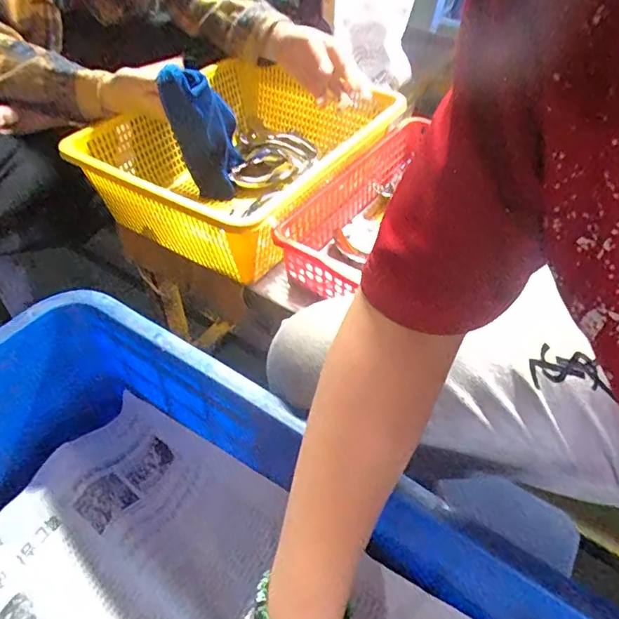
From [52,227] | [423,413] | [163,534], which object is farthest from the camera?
[52,227]

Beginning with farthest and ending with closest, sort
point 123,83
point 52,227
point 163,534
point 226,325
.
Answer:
1. point 226,325
2. point 52,227
3. point 123,83
4. point 163,534

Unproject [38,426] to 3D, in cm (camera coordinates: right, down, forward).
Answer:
(-25.2, 10.9, 47.5)

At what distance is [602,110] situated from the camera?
0.198 meters

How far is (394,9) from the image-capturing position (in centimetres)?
129.5

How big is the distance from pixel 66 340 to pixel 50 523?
161 millimetres

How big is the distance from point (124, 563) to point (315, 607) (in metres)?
0.234

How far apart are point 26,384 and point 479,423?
384mm

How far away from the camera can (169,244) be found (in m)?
0.664

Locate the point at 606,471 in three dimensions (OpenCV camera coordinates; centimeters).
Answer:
(22.8, 12.5, 39.2)

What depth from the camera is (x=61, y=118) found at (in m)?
0.711

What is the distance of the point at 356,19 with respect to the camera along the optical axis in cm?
122.6

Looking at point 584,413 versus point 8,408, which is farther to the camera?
point 8,408

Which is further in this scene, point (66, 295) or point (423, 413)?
point (66, 295)

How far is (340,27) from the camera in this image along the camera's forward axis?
1151 mm

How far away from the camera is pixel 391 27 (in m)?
1.296

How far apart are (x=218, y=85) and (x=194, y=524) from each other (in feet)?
2.162

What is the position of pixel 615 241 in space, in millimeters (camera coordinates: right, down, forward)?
(129, -29, 214)

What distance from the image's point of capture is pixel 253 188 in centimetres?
75.2

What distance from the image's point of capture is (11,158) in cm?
62.6

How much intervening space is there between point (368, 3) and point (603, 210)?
1.252 m

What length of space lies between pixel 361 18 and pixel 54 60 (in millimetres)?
840

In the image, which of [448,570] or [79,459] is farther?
[79,459]
